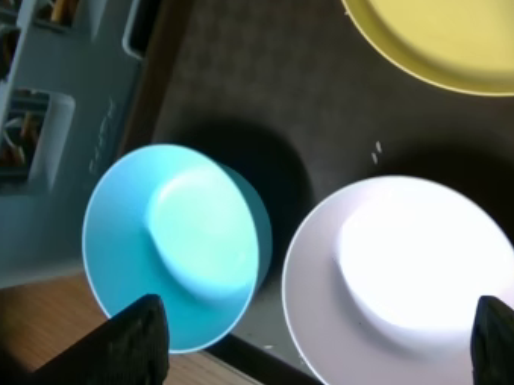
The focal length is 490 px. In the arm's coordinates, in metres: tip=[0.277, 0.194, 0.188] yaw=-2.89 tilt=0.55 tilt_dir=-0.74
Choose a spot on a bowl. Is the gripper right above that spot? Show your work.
Bowl: pixel (401, 252)
Going straight down, the gripper lands at: (423, 231)
Offset right in the image ≈ -0.012 m
Offset up in the image ≈ -0.011 m
Image right, in the arm's axes = (cos(yaw), sin(yaw)) = (cos(-2.89), sin(-2.89)) = (-0.969, -0.249)
Image up, in the arm's axes = (-sin(yaw), cos(yaw)) = (0.249, -0.969)
Move = offset right × image right + offset up × image up = -0.012 × (-0.969, -0.249) + (-0.011) × (0.249, -0.969) = (0.009, 0.014) m
Goal = tip + move = (0.277, 0.194) + (0.009, 0.014) = (0.286, 0.208) m
Length of the move = √(0.009² + 0.014²) = 0.017 m
Lined up (within 0.02 m)? 0.017 < 0.02, so yes
